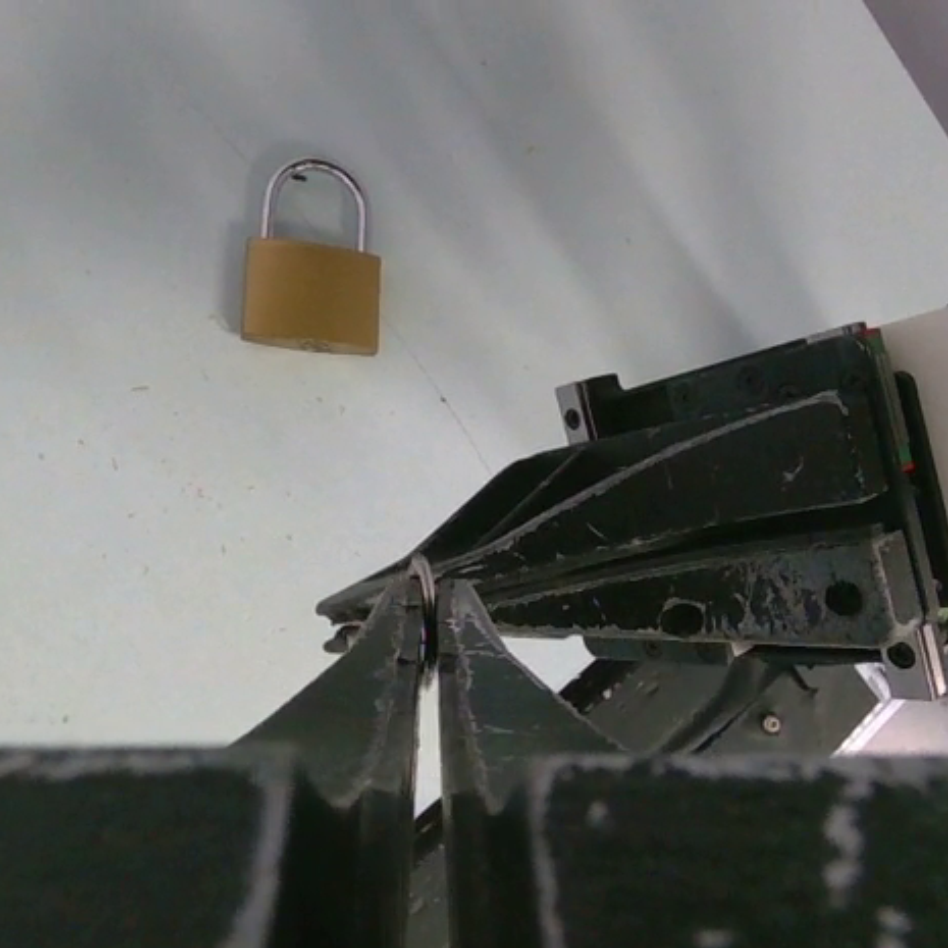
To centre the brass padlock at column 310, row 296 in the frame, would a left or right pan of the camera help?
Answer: Left.
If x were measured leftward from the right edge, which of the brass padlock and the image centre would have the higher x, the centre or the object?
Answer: The object.
